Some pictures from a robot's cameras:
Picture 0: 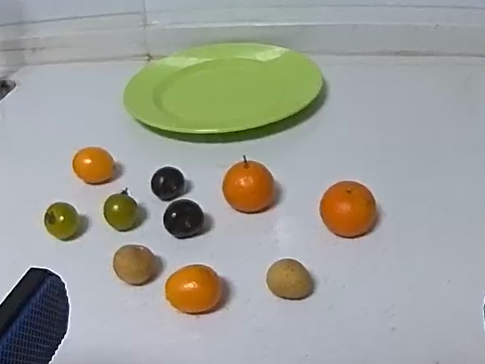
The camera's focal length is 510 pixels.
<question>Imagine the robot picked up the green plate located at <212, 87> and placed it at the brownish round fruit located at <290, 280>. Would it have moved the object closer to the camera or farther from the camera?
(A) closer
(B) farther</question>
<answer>(A)</answer>
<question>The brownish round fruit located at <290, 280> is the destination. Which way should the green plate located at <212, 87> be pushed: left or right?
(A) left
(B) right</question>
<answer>(B)</answer>
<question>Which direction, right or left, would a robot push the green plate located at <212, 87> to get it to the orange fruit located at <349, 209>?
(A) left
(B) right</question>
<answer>(B)</answer>
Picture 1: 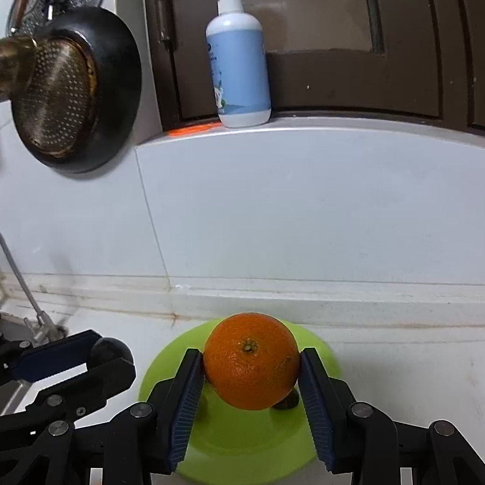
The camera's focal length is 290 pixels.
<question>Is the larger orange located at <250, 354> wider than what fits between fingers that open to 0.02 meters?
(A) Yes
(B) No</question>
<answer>(A)</answer>
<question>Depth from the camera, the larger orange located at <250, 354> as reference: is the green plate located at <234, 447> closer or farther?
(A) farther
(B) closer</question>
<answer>(A)</answer>
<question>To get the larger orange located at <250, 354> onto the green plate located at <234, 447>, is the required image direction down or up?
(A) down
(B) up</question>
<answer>(A)</answer>
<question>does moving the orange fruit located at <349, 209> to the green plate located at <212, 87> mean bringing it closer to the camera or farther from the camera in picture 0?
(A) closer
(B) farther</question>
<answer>(B)</answer>
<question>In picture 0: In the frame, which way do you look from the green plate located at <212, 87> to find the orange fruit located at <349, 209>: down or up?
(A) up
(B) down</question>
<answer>(B)</answer>
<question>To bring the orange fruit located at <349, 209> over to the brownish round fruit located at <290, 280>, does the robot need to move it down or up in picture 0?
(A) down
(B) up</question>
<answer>(A)</answer>
